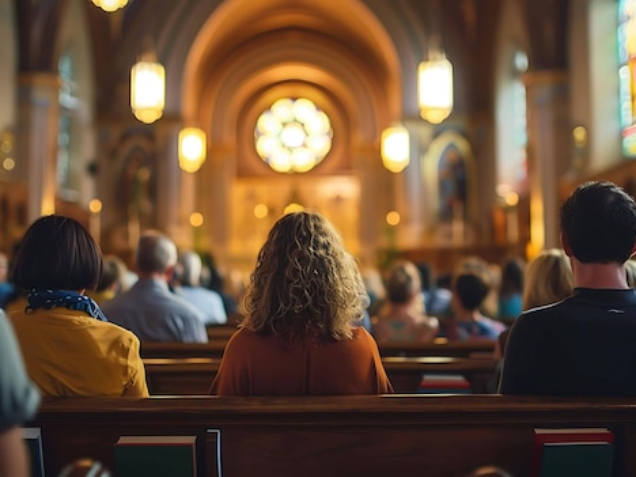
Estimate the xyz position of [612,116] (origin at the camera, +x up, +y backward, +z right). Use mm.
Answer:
(2083, -14263, 5010)

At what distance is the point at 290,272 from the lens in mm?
2497

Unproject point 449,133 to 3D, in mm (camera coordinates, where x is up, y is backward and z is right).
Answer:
(2513, -20049, 3148)

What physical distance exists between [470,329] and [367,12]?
633 inches

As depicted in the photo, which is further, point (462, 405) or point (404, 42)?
point (404, 42)

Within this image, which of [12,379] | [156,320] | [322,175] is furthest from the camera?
[322,175]

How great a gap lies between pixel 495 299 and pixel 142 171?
13126 mm

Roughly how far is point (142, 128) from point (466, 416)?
60.2 ft

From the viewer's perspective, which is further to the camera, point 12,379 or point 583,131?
point 583,131

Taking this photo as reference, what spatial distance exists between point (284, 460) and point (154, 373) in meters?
1.62

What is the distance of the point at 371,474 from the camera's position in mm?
2059

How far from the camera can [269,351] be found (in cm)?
251

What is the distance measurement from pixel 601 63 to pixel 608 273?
12.9 meters

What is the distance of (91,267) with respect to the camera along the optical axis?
258cm

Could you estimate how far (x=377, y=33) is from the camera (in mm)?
20258

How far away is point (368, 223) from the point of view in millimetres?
23790

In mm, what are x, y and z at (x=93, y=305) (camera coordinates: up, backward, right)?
(-209, -2601, -705)

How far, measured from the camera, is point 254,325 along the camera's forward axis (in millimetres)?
2538

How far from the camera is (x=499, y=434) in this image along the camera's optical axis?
6.83ft

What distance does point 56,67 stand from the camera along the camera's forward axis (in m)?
15.8

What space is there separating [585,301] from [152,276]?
8.43ft

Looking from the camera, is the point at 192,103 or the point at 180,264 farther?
the point at 192,103

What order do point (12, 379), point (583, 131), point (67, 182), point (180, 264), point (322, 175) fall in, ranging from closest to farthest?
1. point (12, 379)
2. point (180, 264)
3. point (583, 131)
4. point (67, 182)
5. point (322, 175)
